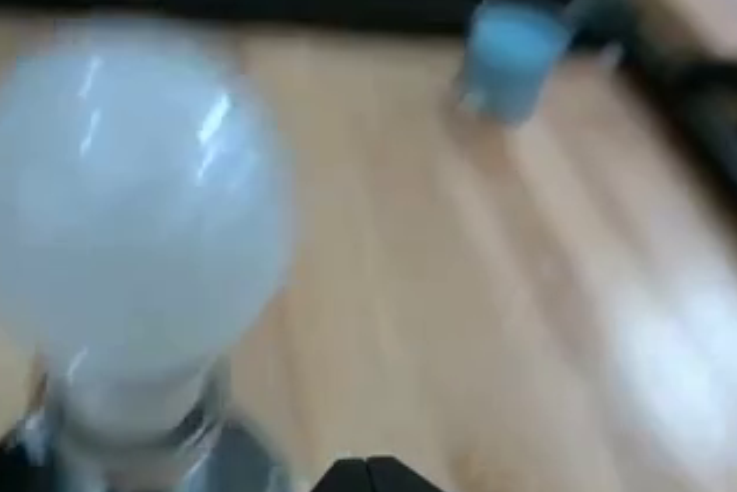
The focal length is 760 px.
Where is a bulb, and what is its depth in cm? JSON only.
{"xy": [120, 173], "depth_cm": 12.5}
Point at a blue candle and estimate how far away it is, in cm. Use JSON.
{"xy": [518, 29], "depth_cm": 39.6}
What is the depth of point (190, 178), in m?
0.129
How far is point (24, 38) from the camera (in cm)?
38.1
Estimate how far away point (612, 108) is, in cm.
43.3
